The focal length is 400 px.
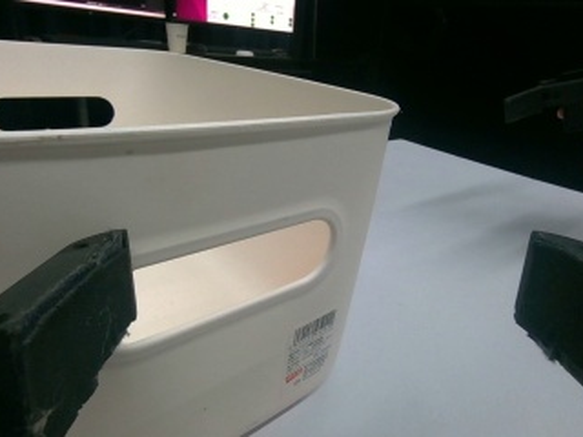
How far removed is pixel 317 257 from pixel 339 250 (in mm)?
59

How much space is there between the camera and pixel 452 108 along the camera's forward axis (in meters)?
1.070

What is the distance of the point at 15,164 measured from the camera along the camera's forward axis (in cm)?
8.0

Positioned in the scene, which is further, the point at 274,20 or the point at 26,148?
the point at 274,20

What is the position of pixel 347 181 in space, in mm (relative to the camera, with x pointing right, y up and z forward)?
(21, 14, 149)

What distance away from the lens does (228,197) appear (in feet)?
0.381

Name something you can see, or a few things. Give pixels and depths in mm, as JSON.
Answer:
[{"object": "white bin", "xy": [177, 226], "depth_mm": 109}]

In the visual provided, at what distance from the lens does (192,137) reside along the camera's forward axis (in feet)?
0.331

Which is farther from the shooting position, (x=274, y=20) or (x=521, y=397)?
(x=274, y=20)

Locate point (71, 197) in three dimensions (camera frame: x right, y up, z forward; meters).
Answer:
(-0.050, 0.005, 0.089)

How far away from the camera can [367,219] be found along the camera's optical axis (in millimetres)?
174

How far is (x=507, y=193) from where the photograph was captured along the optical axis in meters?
0.535

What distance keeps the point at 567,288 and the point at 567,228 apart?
0.456m

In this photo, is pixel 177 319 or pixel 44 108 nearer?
pixel 177 319

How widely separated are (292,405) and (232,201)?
134mm

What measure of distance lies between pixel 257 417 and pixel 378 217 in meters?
0.282

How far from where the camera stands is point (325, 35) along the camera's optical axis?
4.667 feet

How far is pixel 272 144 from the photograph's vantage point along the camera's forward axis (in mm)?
119
